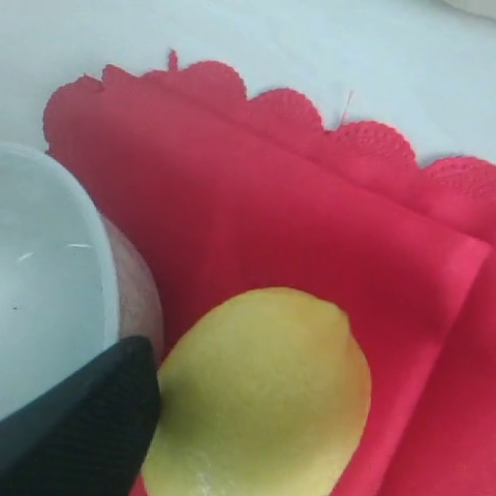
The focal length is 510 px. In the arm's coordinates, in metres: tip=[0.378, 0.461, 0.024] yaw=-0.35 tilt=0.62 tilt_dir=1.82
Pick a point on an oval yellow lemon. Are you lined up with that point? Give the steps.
Oval yellow lemon: pixel (258, 398)
Spot straight below the gripper: (333, 370)
Offset right in the picture ≈ -0.014 m
Offset up in the picture ≈ -0.006 m
Picture right, in the arm's axes = (cos(yaw), sin(yaw)) = (cos(-0.35), sin(-0.35)) = (0.939, -0.343)
Picture up, in the arm's axes = (-sin(yaw), cos(yaw)) = (0.343, 0.939)
Move = offset right * picture right + offset up * picture up = -0.014 * (0.939, -0.343) + (-0.006) * (0.343, 0.939) = (-0.015, -0.001) m
Goal = tip + move = (0.378, 0.461) + (-0.015, -0.001) = (0.363, 0.460) m
Length of the move = sqrt((-0.015)^2 + (-0.001)^2) = 0.015 m
Lined up (within 0.02 m)? 0.015 < 0.02, so yes
